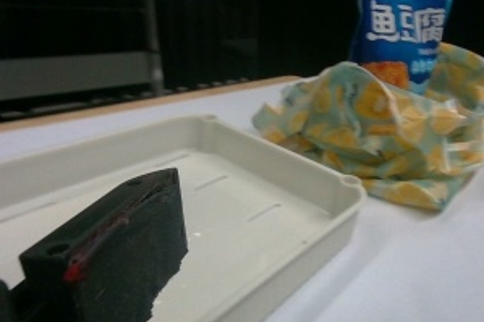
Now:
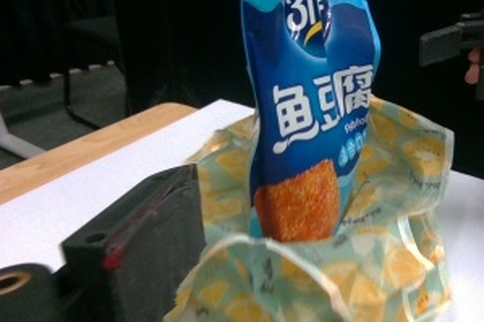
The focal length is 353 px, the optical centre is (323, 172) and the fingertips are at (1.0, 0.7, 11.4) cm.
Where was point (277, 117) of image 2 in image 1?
[372, 18]
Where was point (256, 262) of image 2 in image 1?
[350, 82]
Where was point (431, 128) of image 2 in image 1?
out of view
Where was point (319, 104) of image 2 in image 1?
[401, 22]
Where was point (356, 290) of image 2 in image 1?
[407, 110]
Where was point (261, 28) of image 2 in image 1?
out of view
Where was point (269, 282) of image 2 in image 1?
[354, 97]
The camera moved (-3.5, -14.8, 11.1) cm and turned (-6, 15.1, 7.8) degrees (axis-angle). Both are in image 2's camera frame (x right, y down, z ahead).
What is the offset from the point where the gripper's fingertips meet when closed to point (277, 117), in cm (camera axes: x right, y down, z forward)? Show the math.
Match in image 1: (372, 18)
Lens distortion: small
With the camera's turn undone = (372, 18) rotated by (6, -15.1, -7.8) degrees = (253, -29)
Shift in y = -29 − 117 = -146 px
Pixels from centre = -29 − 172 = -201 px
Depth = (focal length × move down − pixels from centre × move ahead) / shift = (353 × (-14.8) − (-201) × 11.1) / (-146) = (-5224.4 − (-2231.1)) / (-146) = -2993.3 / (-146) = 20.5 cm
Right of the camera = (x − centre x) × depth / focal length = (277 − 323) × 20.5 / 353 = -2.7 cm
Down from the camera = (y − centre y) × depth / focal length = (117 − 172) × 20.5 / 353 = -3.2 cm
Offset = (right, down, depth) − fingertips = (-2.7, -3.2, 20.5) − (1.0, 0.7, 11.4) = (-3.7, -3.9, 9.1) cm
Would closing now pinch that exact spot? no
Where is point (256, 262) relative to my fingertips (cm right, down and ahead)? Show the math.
Match in image 1: (350, 82)
Lens distortion: small
With the camera's turn undone = (350, 82) rotated by (6, -15.1, -7.8) degrees = (240, 43)
Shift in y = 43 − 262 = -219 px
Pixels from centre = 43 − 172 = -129 px
Depth = (focal length × move down − pixels from centre × move ahead) / shift = (353 × (-14.8) − (-129) × 11.1) / (-219) = (-5224.4 − (-1431.9)) / (-219) = -3792.5 / (-219) = 17.3 cm
Right of the camera = (x − centre x) × depth / focal length = (256 − 323) × 17.3 / 353 = -3.3 cm
Down from the camera = (y − centre y) × depth / focal length = (262 − 172) × 17.3 / 353 = 4.4 cm
Offset = (right, down, depth) − fingertips = (-3.3, 4.4, 17.3) − (1.0, 0.7, 11.4) = (-4.3, 3.7, 5.9) cm
Would closing now pinch that exact spot? no
